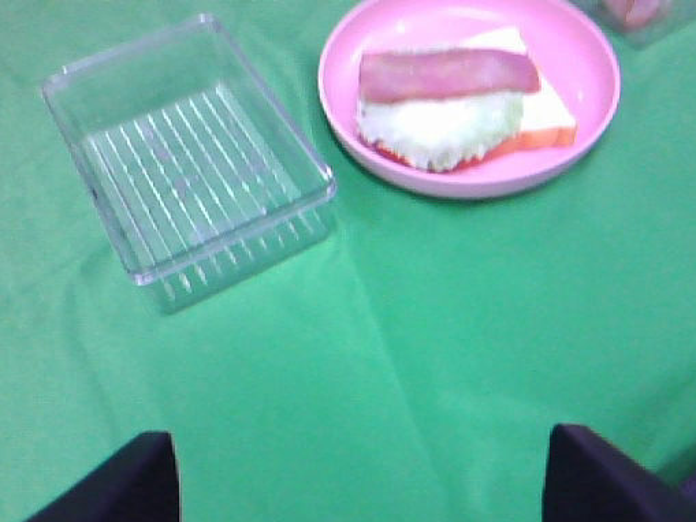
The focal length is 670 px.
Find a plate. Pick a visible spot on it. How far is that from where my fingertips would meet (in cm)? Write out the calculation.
Where the fingertips would meet: at (357, 475), depth ≈ 12.1 cm
Plate: at (569, 47), depth ≈ 50.6 cm
Forward = object depth − fingertip depth = 50.6 − 12.1 = 38.5 cm
Right of the fingertips ≈ 15.7 cm
Down from the fingertips ≈ -21.9 cm
Total distance = √(forward² + right² + down²) = √(38.5² + 15.7² + (-21.9)²) = 47.0 cm
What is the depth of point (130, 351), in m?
0.403
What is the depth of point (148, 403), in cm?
38.5
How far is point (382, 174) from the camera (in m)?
0.449
